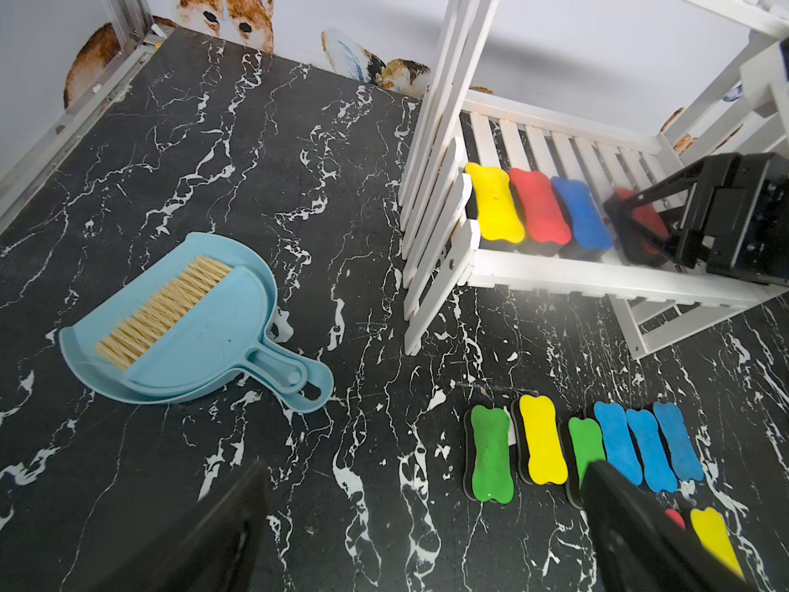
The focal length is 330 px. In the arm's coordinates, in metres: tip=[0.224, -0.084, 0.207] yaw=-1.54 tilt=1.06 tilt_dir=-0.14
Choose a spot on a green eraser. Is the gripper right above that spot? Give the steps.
Green eraser: pixel (486, 422)
Spot straight below the gripper: (354, 500)
Offset right in the picture ≈ 0.108 m
Offset up in the picture ≈ 0.057 m
Picture right, in the arm's axes = (cos(yaw), sin(yaw)) = (cos(-1.54), sin(-1.54)) = (0.031, -1.000)
Picture up, in the arm's axes = (-sin(yaw), cos(yaw)) = (1.000, 0.031)
Move = offset right · picture right + offset up · picture up = 0.108 · (0.031, -1.000) + 0.057 · (1.000, 0.031) = (0.060, -0.106) m
Target = tip + move = (0.224, -0.084) + (0.060, -0.106) = (0.284, -0.190) m
Length of the move = √(0.060² + (-0.106)²) = 0.122 m
Lined up (within 0.02 m)? 0.122 ≥ 0.02, so no
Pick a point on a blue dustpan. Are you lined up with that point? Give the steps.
Blue dustpan: pixel (216, 345)
Spot straight below the gripper: (354, 500)
Offset right in the picture ≈ -0.124 m
Offset up in the picture ≈ 0.099 m
Picture right, in the arm's axes = (cos(yaw), sin(yaw)) = (cos(-1.54), sin(-1.54)) = (0.031, -1.000)
Picture up, in the arm's axes = (-sin(yaw), cos(yaw)) = (1.000, 0.031)
Move = offset right · picture right + offset up · picture up = -0.124 · (0.031, -1.000) + 0.099 · (1.000, 0.031) = (0.095, 0.127) m
Target = tip + move = (0.224, -0.084) + (0.095, 0.127) = (0.319, 0.043) m
Length of the move = √(0.095² + 0.127²) = 0.159 m
Lined up (within 0.02 m)? 0.159 ≥ 0.02, so no
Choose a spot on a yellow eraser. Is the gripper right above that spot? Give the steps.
Yellow eraser: pixel (499, 221)
Spot straight below the gripper: (354, 500)
Offset right in the picture ≈ 0.066 m
Offset up in the picture ≈ 0.154 m
Picture right, in the arm's axes = (cos(yaw), sin(yaw)) = (cos(-1.54), sin(-1.54)) = (0.031, -1.000)
Picture up, in the arm's axes = (-sin(yaw), cos(yaw)) = (1.000, 0.031)
Move = offset right · picture right + offset up · picture up = 0.066 · (0.031, -1.000) + 0.154 · (1.000, 0.031) = (0.156, -0.061) m
Target = tip + move = (0.224, -0.084) + (0.156, -0.061) = (0.380, -0.145) m
Length of the move = √(0.156² + (-0.061)²) = 0.168 m
Lined up (within 0.02 m)? 0.168 ≥ 0.02, so no
